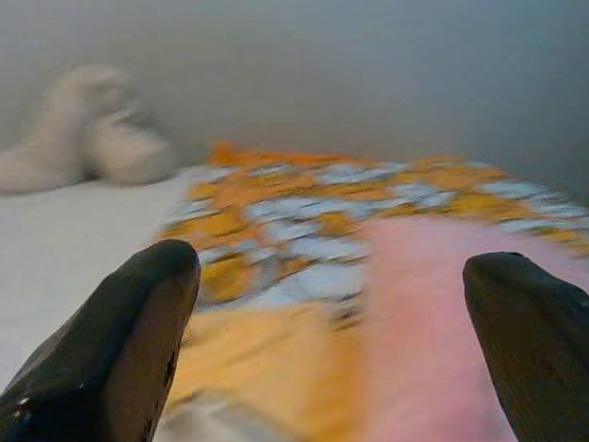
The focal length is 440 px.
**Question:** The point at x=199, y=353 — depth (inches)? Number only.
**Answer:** 16.3

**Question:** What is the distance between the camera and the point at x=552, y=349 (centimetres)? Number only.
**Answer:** 6.9

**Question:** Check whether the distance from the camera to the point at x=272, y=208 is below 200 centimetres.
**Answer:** Yes.

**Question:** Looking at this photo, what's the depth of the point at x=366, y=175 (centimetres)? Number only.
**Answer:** 111.6

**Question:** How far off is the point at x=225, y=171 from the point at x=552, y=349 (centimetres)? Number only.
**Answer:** 112.6

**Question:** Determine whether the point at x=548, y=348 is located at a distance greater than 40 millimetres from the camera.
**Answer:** Yes.

